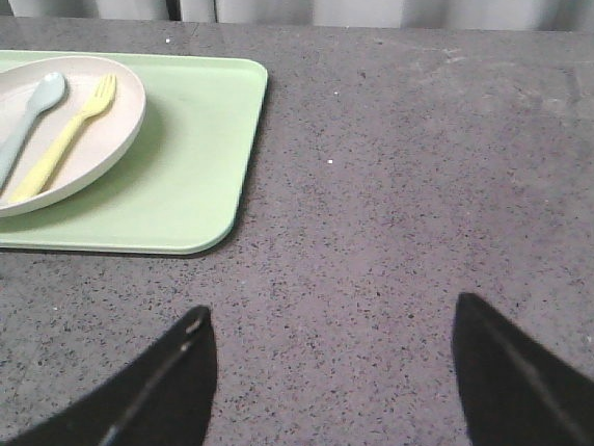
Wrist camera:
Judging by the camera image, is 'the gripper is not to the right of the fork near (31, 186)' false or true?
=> false
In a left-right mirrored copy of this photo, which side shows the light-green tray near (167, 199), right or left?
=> right
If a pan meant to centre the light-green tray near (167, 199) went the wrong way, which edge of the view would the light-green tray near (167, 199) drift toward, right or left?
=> left
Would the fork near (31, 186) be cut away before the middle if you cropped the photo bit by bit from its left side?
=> yes
